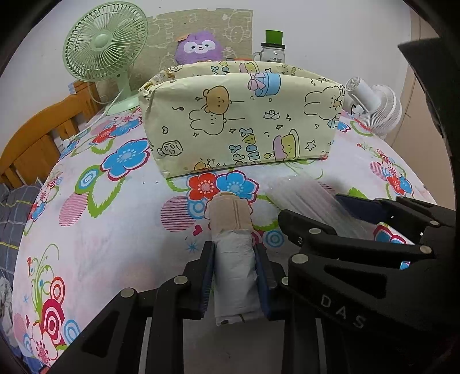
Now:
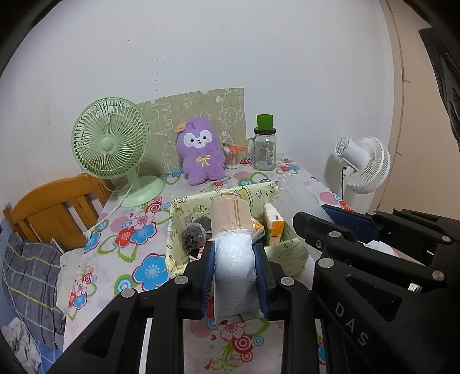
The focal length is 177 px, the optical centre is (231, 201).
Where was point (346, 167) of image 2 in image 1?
[356, 106]
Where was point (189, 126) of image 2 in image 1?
[191, 37]
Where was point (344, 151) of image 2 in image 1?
[355, 88]
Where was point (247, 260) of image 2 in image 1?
moved
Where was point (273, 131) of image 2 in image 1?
[282, 46]
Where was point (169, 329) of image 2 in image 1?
on the gripper
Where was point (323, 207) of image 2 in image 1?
moved
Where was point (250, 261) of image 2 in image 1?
moved
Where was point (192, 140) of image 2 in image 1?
[193, 47]
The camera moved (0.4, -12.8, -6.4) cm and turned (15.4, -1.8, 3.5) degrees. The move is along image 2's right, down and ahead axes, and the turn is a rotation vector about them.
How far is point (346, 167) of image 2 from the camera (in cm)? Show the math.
In image 1: (356, 106)
Lens distortion: too large to triangulate
Depth by eye ~ 67.1 cm
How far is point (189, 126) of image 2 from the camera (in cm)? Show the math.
In image 1: (191, 37)
Lens distortion: too large to triangulate
Depth by eye ~ 53.4 cm
